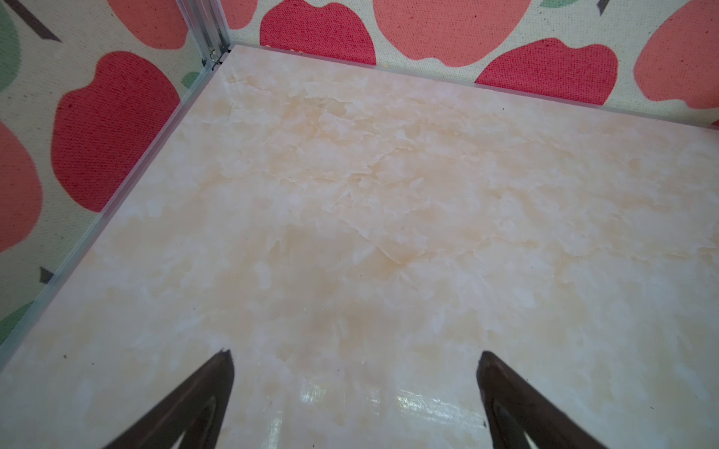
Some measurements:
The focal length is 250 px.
Tell me the distance from the viewpoint to the spot at pixel <154, 249>.
=> About 8.8 in
Need depth of the spot at pixel <198, 386> from the camera.
=> About 3.0 in
How much is the distance from the spot at pixel <495, 27> to the spot at pixel <198, 386>?
=> About 17.3 in
Report the depth value at the spot at pixel <248, 421>.
=> About 6.8 in
Camera-to-spot at pixel <239, 287> range?
=> About 8.4 in
